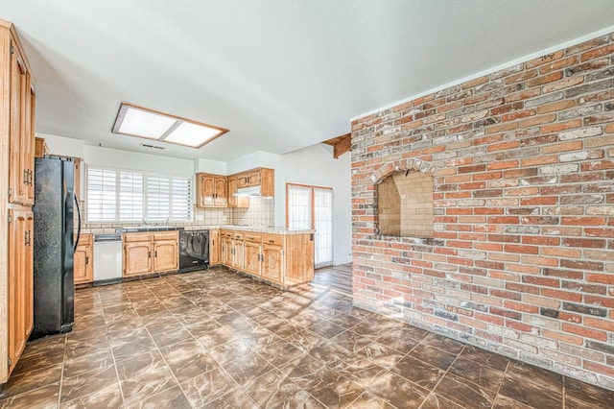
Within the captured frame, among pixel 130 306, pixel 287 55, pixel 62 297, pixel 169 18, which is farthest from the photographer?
pixel 130 306

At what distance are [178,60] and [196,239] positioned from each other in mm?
3946

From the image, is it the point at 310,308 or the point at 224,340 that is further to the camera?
the point at 310,308

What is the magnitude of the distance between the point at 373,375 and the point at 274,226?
3672 millimetres

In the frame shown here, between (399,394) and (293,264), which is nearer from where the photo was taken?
(399,394)

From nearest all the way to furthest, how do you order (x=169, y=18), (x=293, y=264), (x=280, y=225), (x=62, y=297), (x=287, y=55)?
(x=169, y=18), (x=287, y=55), (x=62, y=297), (x=293, y=264), (x=280, y=225)

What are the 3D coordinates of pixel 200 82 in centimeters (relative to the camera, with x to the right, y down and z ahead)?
(-102, -118, 253)

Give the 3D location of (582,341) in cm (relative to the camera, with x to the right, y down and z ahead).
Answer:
(198, 98, 188)

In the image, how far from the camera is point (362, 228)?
3318 millimetres

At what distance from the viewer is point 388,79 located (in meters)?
2.51

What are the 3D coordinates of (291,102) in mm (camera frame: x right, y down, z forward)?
(-181, -1171, 3006)

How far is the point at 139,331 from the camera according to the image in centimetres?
266

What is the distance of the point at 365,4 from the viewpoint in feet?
5.29

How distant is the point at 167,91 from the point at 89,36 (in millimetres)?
832

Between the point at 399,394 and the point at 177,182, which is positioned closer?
the point at 399,394

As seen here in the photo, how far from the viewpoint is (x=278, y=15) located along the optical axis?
1711 millimetres

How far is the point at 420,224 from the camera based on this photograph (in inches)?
121

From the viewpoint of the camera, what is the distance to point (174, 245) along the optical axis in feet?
16.9

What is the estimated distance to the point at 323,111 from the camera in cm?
327

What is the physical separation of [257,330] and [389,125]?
2.69 m

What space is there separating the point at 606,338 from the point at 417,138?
2.11 metres

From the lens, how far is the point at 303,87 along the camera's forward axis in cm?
267

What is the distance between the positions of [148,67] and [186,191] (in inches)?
158
